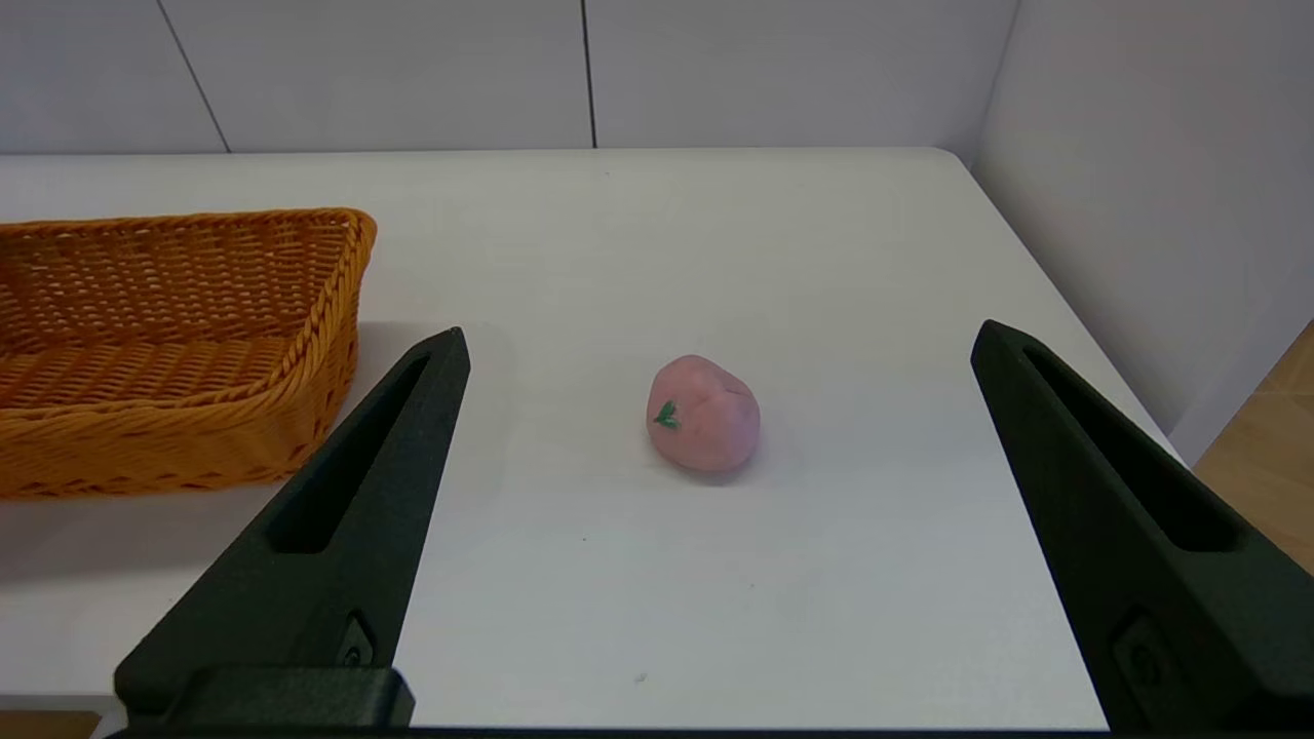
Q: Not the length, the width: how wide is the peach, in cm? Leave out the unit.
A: 5.9
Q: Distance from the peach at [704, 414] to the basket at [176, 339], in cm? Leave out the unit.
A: 34.7
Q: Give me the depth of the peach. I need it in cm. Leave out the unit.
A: 30.7
